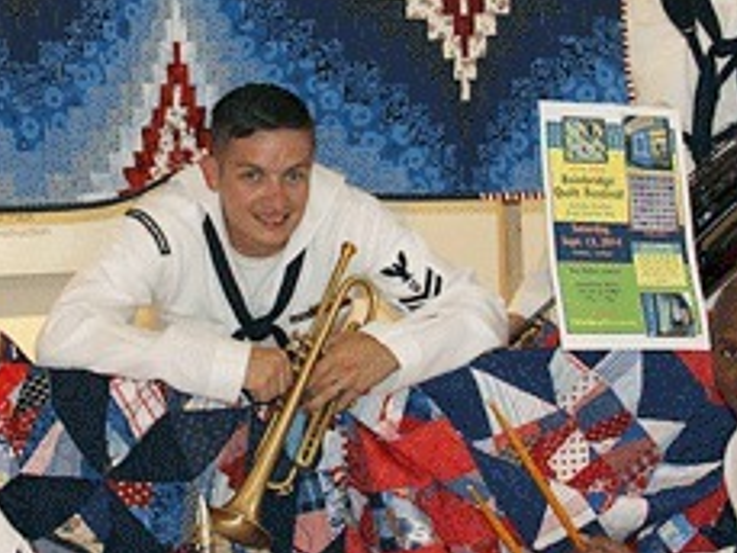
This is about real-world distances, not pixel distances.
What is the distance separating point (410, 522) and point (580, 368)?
471mm

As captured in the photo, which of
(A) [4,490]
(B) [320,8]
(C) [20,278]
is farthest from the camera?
(C) [20,278]

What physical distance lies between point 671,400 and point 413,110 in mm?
958

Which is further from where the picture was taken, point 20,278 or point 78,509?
point 20,278

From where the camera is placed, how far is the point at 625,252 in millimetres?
4746

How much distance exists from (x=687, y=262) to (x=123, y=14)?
1307mm

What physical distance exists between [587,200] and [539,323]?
0.93 feet

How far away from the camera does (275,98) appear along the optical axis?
14.8ft

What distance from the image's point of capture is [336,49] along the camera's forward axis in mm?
5025

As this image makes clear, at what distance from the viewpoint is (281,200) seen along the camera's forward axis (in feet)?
14.7

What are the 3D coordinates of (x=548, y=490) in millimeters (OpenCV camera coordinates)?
(344, 408, 4399)

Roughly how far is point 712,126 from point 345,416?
1.18 metres

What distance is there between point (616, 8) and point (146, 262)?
1.33 metres

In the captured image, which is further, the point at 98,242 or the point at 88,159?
the point at 98,242

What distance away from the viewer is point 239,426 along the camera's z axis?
433cm

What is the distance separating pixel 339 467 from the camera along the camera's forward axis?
4403 millimetres

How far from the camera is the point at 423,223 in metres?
7.40

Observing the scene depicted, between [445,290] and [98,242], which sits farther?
[98,242]

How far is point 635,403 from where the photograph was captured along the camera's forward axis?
14.9 feet

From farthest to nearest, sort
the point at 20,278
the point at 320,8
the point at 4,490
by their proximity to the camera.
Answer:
1. the point at 20,278
2. the point at 320,8
3. the point at 4,490

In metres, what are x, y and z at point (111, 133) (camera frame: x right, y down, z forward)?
(-0.55, -0.31, 4.84)

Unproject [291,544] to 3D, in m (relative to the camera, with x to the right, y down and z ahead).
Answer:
(-0.15, 0.51, 4.35)

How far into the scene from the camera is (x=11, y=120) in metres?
4.75
